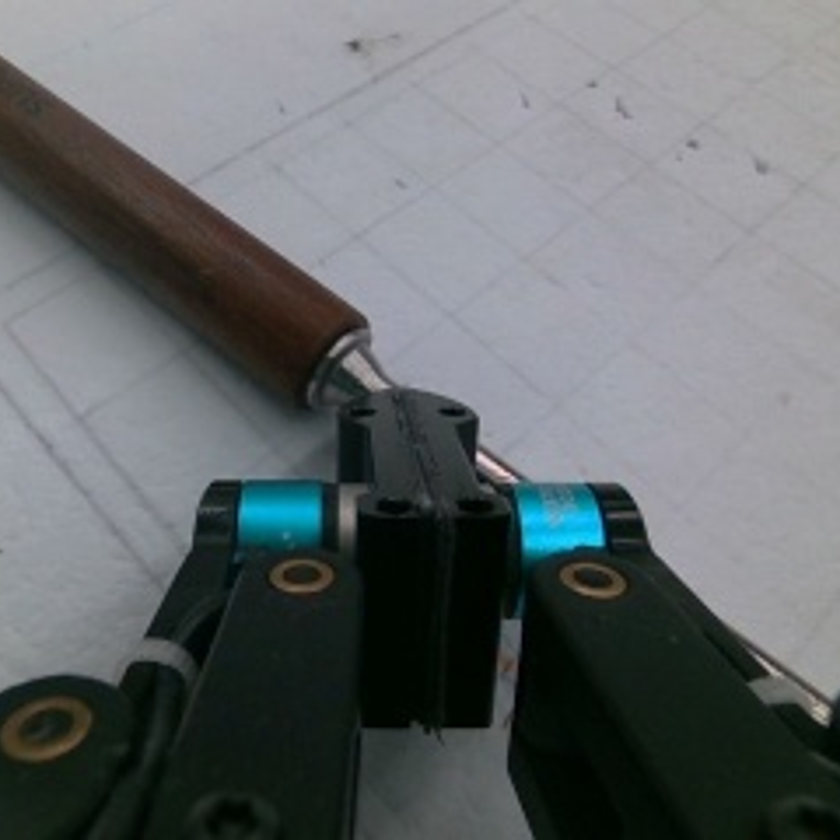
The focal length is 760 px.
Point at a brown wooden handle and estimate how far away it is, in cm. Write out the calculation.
Location: (92, 194)
Endpoints: (62, 227), (121, 144)
Span in pixels = sqrt((121 - 62)^2 + (227 - 144)^2) = 102 px
Real span: about 1.7 cm
Depth = focal length * real span / span in pixels = 760 * 1.7 / 102 = 12.7 cm
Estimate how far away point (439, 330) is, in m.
0.129
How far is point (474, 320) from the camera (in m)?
0.130
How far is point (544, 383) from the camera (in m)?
0.124
